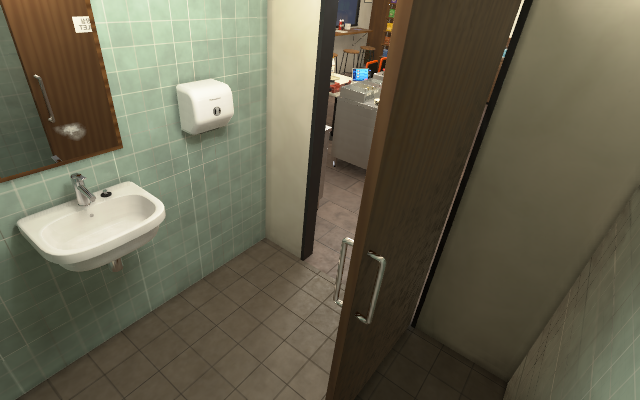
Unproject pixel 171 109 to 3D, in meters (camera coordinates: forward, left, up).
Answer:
(1.870, 0.782, 0.476)

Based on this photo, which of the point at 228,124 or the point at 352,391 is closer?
the point at 352,391

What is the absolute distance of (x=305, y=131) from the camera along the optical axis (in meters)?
2.313

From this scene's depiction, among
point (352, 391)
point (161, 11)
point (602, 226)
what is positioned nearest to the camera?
point (602, 226)

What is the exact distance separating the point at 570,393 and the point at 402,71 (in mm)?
1060

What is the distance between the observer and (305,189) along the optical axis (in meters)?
2.524

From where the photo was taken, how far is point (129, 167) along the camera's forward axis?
1807 mm

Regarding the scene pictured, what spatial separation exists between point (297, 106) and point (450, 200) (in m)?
1.106

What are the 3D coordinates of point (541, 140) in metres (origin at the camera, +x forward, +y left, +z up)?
(1.524, -0.951, 0.255)

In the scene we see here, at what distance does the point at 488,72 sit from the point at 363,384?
1.694 metres

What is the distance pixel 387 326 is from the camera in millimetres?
1859

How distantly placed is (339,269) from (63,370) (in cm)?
176.1

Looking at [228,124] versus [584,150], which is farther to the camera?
[228,124]

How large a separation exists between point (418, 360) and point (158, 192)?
1846 millimetres

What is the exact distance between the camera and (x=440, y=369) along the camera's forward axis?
2153 millimetres

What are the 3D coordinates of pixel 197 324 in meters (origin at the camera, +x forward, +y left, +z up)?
(2.266, 0.781, -0.794)

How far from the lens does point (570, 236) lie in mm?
1602

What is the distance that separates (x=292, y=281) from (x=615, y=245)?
75.41 inches

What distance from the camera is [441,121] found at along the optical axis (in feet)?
3.937

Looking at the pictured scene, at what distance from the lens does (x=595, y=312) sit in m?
1.180

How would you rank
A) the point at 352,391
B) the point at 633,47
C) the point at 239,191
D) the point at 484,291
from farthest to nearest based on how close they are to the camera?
the point at 239,191
the point at 484,291
the point at 352,391
the point at 633,47

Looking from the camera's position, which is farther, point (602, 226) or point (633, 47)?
point (602, 226)

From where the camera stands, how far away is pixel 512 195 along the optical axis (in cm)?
168.5
